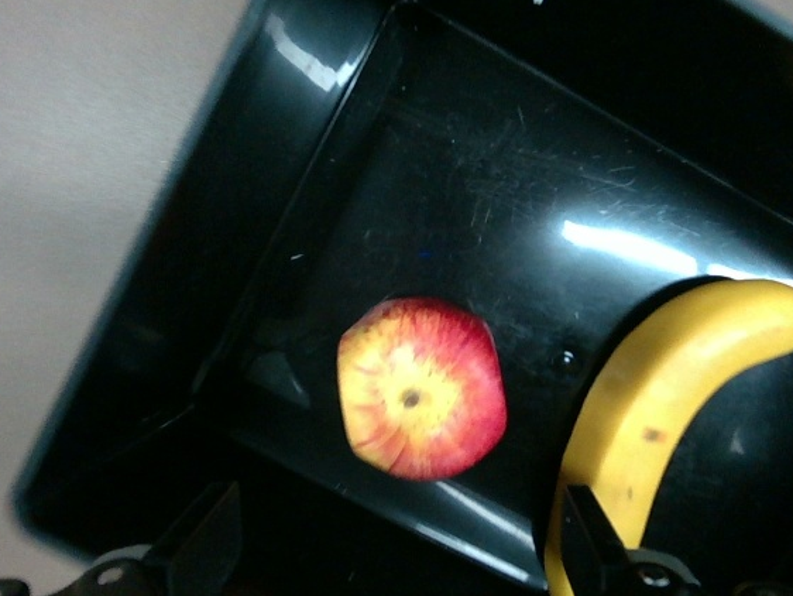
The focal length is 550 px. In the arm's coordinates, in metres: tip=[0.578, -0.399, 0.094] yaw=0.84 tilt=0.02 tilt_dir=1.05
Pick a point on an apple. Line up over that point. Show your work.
Apple: at (421, 406)
Spot straight below the gripper: (405, 469)
Gap right in the image ≈ 0.006 m
Gap up in the image ≈ 0.023 m
Image right, in the arm's axes = (cos(yaw), sin(yaw)) = (cos(0.84), sin(0.84)) = (0.667, 0.745)
Image up, in the arm's axes = (-sin(yaw), cos(yaw)) = (-0.745, 0.667)
Move = gap right × image right + gap up × image up = 0.006 × (0.667, 0.745) + 0.023 × (-0.745, 0.667) = (-0.013, 0.020) m
New position = tip + move = (0.578, -0.399) + (-0.013, 0.020) = (0.565, -0.379) m
Length of the move = √((-0.013)² + 0.020²) = 0.024 m
Lined up already (within 0.02 m)? 0.024 ≥ 0.02, so no
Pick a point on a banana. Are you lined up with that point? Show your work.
Banana: at (670, 387)
Spot straight below the gripper: (405, 469)
Gap right in the image ≈ 0.110 m
Gap up in the image ≈ 0.022 m
Image right, in the arm's axes = (cos(yaw), sin(yaw)) = (cos(0.84), sin(0.84)) = (0.667, 0.745)
Image up, in the arm's axes = (-sin(yaw), cos(yaw)) = (-0.745, 0.667)
Move = gap right × image right + gap up × image up = 0.110 × (0.667, 0.745) + 0.022 × (-0.745, 0.667) = (0.057, 0.097) m
New position = tip + move = (0.578, -0.399) + (0.057, 0.097) = (0.635, -0.302) m
Length of the move = √(0.057² + 0.097²) = 0.113 m
Lined up (within 0.02 m)? 0.113 ≥ 0.02, so no
